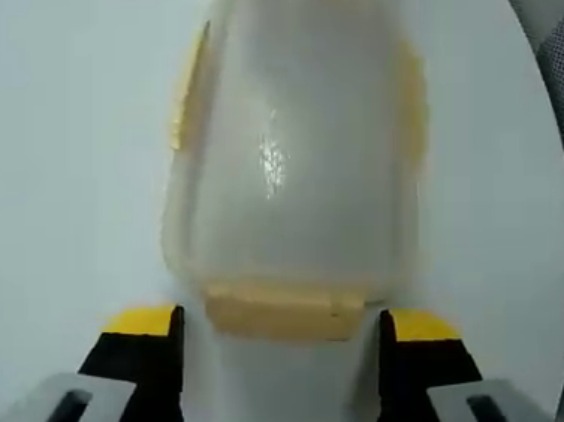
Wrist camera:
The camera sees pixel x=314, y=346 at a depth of 5.2 inches.
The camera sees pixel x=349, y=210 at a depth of 5.6 inches.
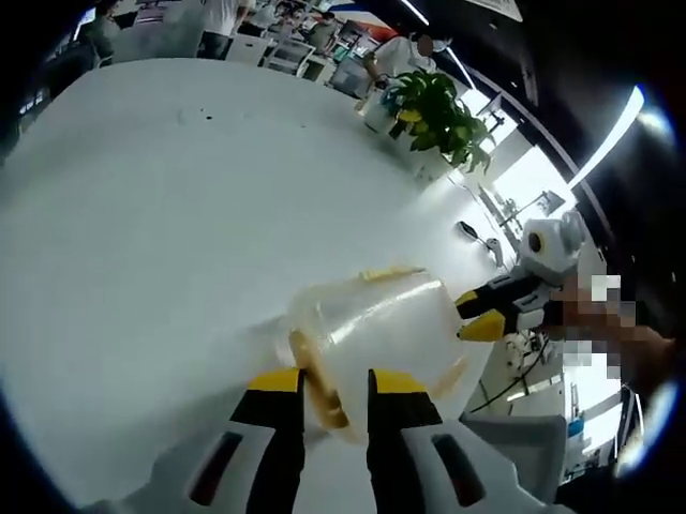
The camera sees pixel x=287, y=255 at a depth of 9.2 inches.
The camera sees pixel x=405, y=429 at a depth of 2.2 inches.
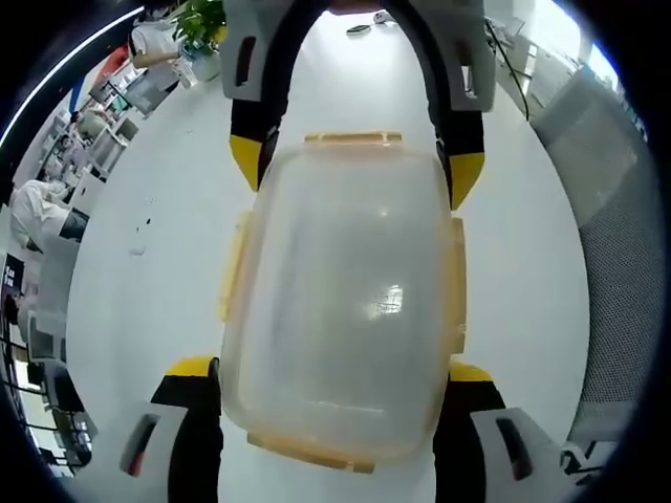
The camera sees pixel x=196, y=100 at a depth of 16.4 inches.
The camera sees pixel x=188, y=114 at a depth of 15.1 inches.
